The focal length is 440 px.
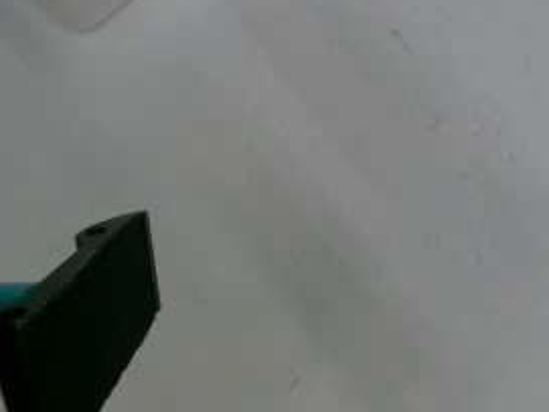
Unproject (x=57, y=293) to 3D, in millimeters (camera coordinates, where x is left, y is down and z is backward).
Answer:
(32, 13, -69)

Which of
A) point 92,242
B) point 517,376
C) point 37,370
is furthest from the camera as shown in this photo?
point 517,376

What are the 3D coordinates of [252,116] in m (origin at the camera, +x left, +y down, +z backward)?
(0.009, -0.039, -0.193)

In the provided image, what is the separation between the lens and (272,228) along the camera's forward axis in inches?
7.54

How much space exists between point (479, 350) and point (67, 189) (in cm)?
19.1

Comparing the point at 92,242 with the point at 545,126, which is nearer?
the point at 92,242

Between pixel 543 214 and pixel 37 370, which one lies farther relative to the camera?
pixel 543 214

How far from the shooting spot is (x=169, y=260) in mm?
192

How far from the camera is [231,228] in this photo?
19.2 centimetres

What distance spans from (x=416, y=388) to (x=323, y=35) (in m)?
0.161

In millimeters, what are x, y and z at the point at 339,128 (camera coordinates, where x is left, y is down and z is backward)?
(-29, -34, -192)

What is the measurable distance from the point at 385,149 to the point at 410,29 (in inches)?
2.20

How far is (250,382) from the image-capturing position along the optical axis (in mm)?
190

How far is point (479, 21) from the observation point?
0.192 meters

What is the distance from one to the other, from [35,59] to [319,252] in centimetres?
14.6

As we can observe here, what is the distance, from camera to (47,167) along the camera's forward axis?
0.634 feet

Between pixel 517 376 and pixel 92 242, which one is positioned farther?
pixel 517 376

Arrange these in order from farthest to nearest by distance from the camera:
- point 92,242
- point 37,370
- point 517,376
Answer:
point 517,376
point 92,242
point 37,370

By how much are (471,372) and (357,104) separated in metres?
0.129

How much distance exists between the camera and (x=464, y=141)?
19.1 centimetres

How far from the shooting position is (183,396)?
0.190 meters

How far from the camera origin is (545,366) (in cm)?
18.8

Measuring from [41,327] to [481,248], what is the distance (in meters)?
0.177
